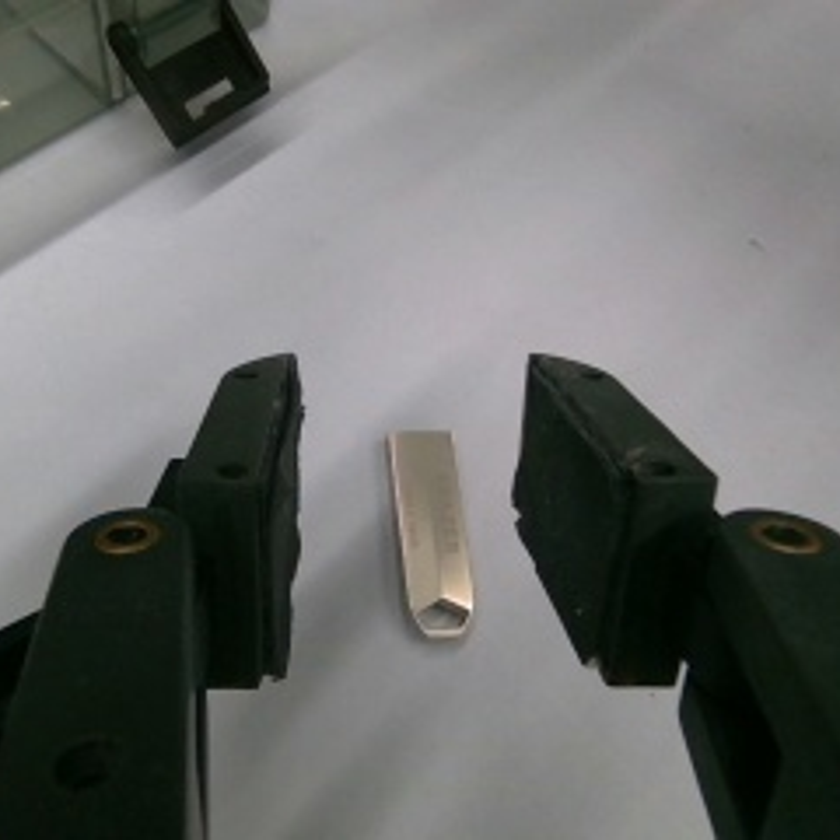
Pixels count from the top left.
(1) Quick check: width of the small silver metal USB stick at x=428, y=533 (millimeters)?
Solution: 12 mm
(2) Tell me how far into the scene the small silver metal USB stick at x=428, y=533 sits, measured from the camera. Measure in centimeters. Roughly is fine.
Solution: 14 cm
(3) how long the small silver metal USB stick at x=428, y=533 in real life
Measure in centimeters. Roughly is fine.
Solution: 4 cm
